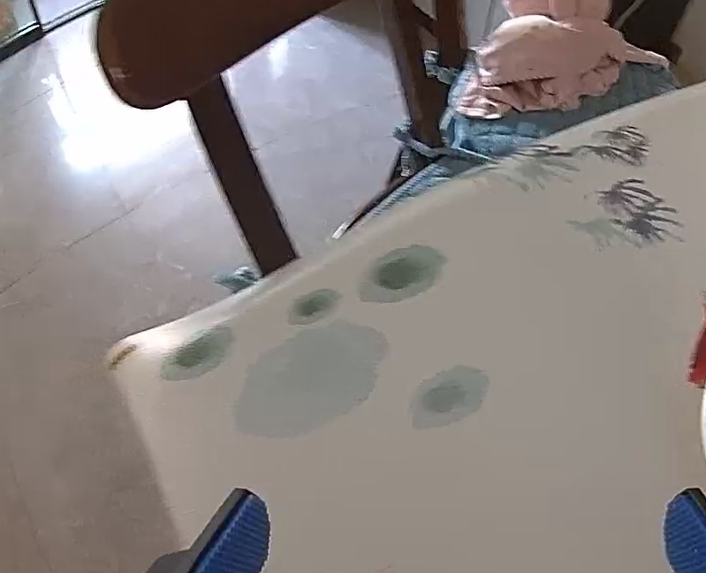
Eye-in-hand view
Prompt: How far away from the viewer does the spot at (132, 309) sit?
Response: 108.1 cm

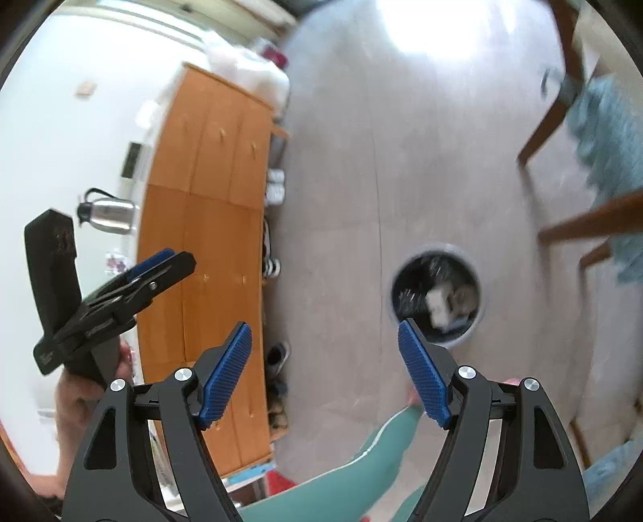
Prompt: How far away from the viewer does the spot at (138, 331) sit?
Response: 55.0 cm

